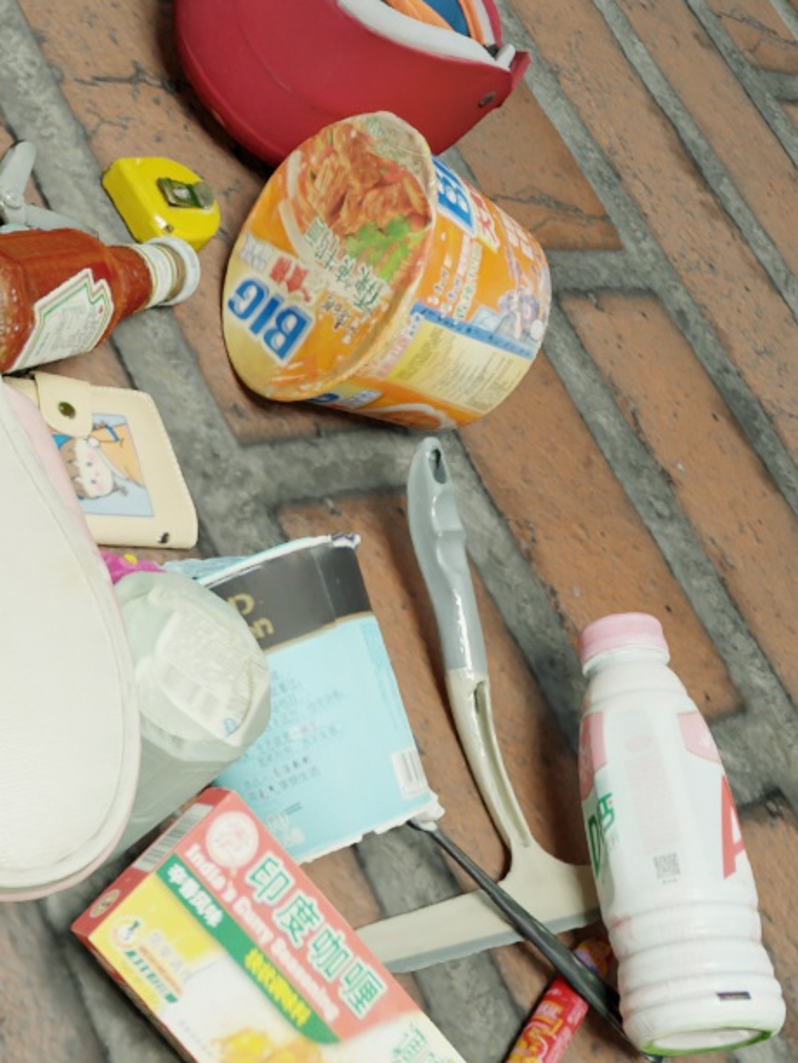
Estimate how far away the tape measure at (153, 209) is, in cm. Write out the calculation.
Edge pixels: (107, 194), (214, 194)
Real size ~ 5.8 cm
Apparent size = 214 - 107 = 107 px
Focal length ~ 1590 px
Distance from the camera = focal length * real size / apparent size = 1590 * 5.8 / 107 = 86.2 cm
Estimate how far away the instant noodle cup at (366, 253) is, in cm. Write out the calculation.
Edge pixels: (223, 277), (551, 277)
Real size ~ 17.0 cm
Apparent size = 551 - 223 = 328 px
Distance from the camera = focal length * real size / apparent size = 1590 * 17.0 / 328 = 82.4 cm
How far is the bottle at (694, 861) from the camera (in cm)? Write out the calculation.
Edge pixels: (605, 617), (714, 1051)
Real size ~ 20.3 cm
Apparent size = sqrt((714 - 605)**2 + (1051 - 617)**2) = 447 px
Distance from the camera = focal length * real size / apparent size = 1590 * 20.3 / 447 = 72.2 cm
